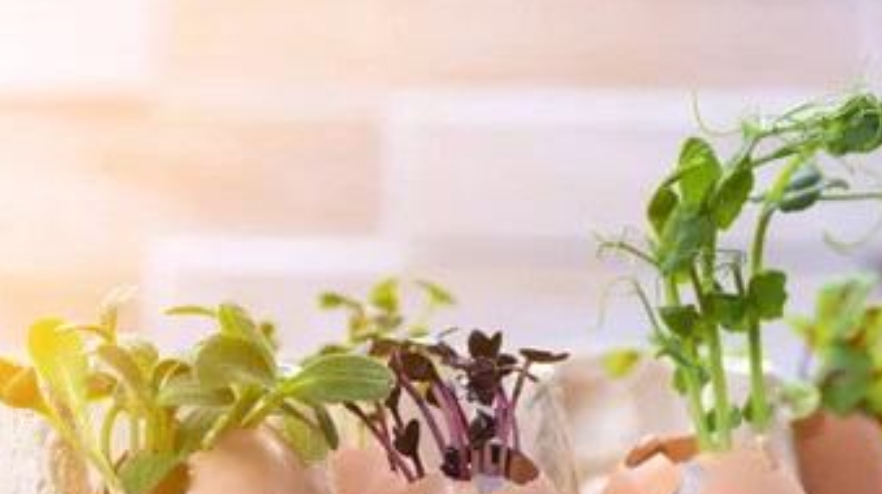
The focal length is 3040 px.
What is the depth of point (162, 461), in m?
0.513
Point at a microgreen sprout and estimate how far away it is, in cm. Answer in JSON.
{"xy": [178, 393], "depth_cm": 51.3}
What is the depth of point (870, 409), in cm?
61.3
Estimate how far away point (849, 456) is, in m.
0.603
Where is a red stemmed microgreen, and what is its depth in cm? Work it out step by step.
Position in the image: (454, 406)
Edges: (352, 412), (565, 357)
Size in the image = √((565 − 352)² + (412 − 357)²) = 220 px
Actual size ≈ 3.9 cm
Depth = focal length × actual size / size in the image = 3040 × 3.9 / 220 = 53.9 cm
